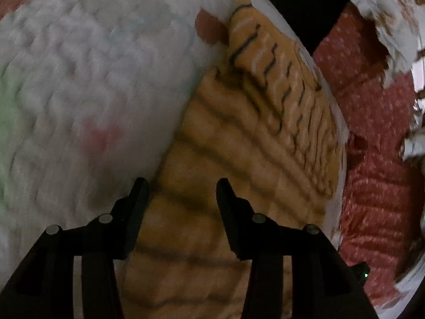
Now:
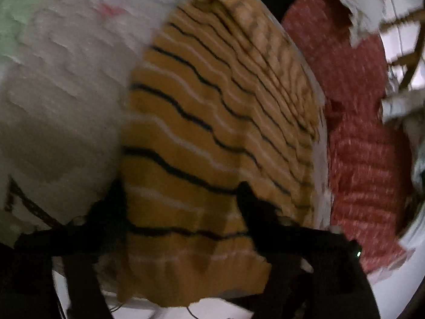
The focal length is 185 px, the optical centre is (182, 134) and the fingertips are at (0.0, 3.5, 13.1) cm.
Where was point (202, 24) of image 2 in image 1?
[225, 118]
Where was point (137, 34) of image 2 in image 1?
[139, 174]
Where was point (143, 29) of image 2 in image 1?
[145, 160]
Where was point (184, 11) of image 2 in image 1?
[203, 99]
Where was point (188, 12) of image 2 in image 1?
[209, 98]
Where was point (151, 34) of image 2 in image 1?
[157, 167]
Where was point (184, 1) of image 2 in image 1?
[205, 76]
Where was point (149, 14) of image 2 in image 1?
[155, 124]
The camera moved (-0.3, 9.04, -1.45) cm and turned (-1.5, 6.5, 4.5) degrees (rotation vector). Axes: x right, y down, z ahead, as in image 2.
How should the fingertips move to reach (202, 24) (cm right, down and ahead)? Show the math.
In image 1: (225, 118)
Lens distortion: too large to triangulate
Estimated depth ≈ 16.9 cm
Right of the camera ≈ 2.1 cm
Down from the camera ≈ -11.6 cm
From the fingertips = (right, down, depth) - fingertips = (2.1, -11.6, 16.9) - (0.0, 3.5, 13.1) = (2.1, -15.1, 3.8) cm
Between the fingers? no
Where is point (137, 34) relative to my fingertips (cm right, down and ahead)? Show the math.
In image 1: (139, 174)
Lens distortion: too large to triangulate
Estimated depth ≈ 11.3 cm
Right of the camera ≈ -3.2 cm
Down from the camera ≈ -6.9 cm
From the fingertips = (right, down, depth) - fingertips = (-3.2, -6.9, 11.3) - (0.0, 3.5, 13.1) = (-3.2, -10.4, -1.8) cm
Between the fingers? no
